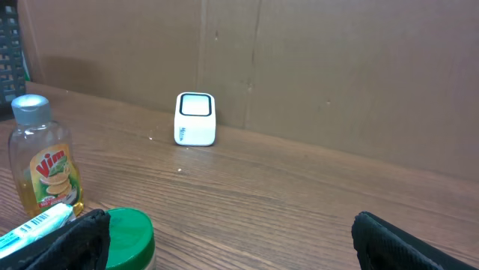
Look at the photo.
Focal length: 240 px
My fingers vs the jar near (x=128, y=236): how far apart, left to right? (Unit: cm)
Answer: left 9.2 centimetres
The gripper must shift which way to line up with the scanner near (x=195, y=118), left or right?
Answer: left
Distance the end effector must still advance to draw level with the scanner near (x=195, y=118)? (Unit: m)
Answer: approx. 0.422 metres
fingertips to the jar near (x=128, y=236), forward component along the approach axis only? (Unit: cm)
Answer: approx. 7.6 centimetres
